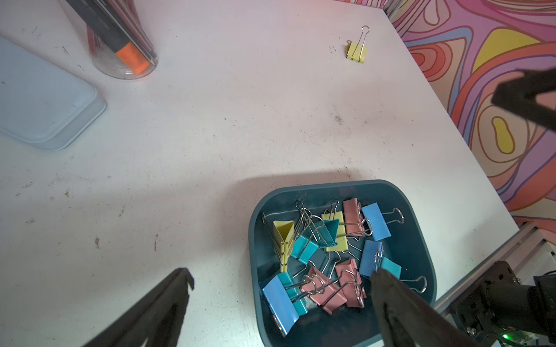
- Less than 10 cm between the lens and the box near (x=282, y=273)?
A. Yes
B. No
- B
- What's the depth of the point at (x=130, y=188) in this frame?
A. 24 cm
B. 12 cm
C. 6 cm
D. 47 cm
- A
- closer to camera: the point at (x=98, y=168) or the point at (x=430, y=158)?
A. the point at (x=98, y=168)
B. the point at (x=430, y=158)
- A
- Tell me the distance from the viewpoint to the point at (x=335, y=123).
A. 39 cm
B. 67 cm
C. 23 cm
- A
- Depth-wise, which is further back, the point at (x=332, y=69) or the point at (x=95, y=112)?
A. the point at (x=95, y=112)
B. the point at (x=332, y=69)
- B
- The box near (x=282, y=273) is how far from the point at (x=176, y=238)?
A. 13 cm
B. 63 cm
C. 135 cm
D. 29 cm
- A
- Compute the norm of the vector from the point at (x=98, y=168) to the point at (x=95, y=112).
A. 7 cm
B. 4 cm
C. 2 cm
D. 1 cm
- A
